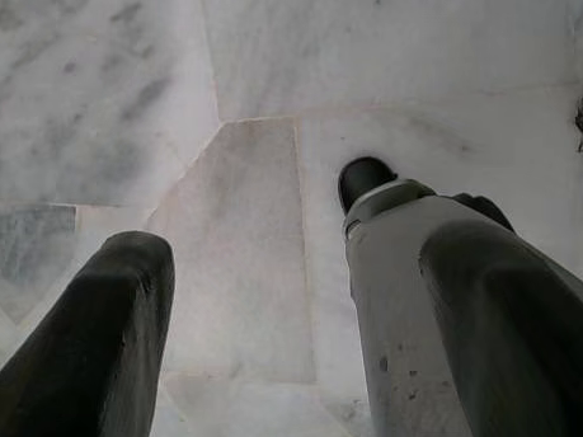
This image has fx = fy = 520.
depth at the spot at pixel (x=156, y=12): 59.7 centimetres
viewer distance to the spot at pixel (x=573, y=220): 60.3 centimetres
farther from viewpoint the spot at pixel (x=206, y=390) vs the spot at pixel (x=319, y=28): The spot at pixel (x=206, y=390)
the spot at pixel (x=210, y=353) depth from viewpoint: 68.4 centimetres
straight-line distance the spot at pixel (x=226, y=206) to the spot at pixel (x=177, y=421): 31.8 centimetres
